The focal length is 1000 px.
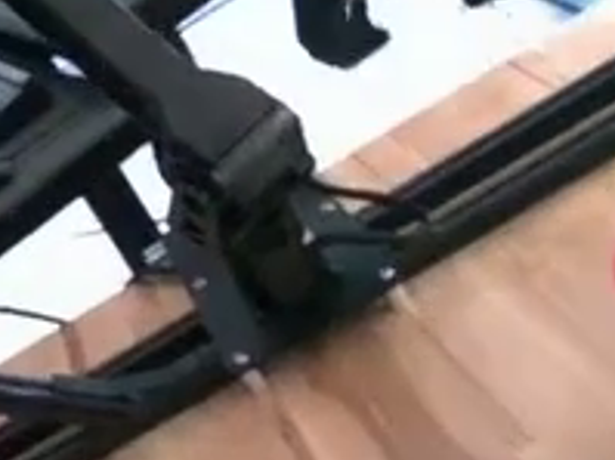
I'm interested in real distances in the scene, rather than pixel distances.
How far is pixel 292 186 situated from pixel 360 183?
154 mm

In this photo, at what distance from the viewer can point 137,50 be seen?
0.623 metres

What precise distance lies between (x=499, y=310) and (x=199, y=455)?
7.89 inches

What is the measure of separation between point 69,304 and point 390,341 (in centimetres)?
31.7

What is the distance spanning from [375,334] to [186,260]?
16.8 centimetres

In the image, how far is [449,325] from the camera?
62.3cm

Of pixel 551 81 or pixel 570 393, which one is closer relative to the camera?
pixel 570 393

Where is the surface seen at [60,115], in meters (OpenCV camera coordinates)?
(-0.244, -0.113, 0.982)

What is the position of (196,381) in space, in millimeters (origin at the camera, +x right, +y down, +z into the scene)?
(-74, 100, 656)

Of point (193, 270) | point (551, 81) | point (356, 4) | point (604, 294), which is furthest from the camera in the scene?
point (551, 81)

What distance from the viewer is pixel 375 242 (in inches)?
26.51

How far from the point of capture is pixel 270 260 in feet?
2.112

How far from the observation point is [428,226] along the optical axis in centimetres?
68.6

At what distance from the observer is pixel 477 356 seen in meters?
0.594

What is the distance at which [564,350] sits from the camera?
0.570 m

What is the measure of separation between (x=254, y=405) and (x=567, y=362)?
18.9 cm

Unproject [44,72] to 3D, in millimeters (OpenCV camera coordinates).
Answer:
(-274, -164, 1037)

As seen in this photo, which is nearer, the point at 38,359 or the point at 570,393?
the point at 570,393

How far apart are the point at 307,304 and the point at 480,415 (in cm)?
14.7

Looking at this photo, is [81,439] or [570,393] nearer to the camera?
[570,393]

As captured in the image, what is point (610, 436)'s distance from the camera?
51.1 cm

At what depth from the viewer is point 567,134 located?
70.7 cm

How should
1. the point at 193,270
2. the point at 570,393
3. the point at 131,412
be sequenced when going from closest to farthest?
the point at 570,393 < the point at 131,412 < the point at 193,270
